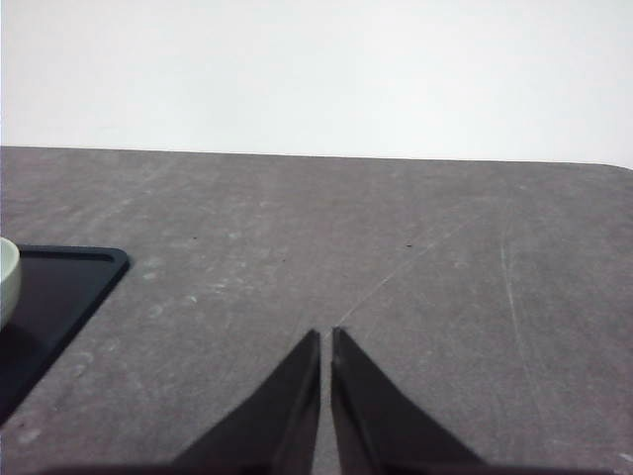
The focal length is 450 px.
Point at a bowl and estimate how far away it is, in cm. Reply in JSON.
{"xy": [10, 252], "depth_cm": 32.3}
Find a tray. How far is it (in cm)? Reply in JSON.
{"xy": [66, 281], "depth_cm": 39.1}
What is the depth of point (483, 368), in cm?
31.3
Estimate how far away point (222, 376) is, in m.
0.302
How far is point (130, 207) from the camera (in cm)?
53.8
